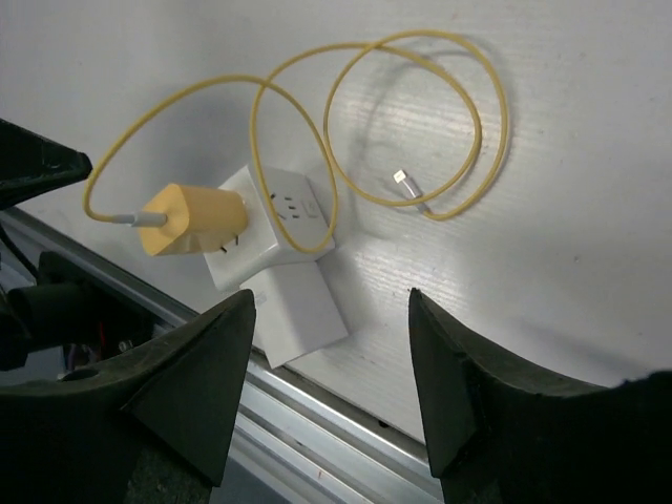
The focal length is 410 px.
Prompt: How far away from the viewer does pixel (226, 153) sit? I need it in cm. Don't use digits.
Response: thirty-three centimetres

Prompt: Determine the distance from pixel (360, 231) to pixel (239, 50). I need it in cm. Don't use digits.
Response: seventeen centimetres

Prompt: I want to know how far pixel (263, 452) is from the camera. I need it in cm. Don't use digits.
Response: thirty-two centimetres

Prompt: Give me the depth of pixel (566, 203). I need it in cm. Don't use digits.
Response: twenty-one centimetres

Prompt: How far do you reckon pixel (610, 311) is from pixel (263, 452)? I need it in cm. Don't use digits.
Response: twenty-six centimetres

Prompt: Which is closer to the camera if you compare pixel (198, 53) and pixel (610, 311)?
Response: pixel (610, 311)

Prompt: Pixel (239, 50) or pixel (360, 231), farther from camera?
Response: pixel (239, 50)

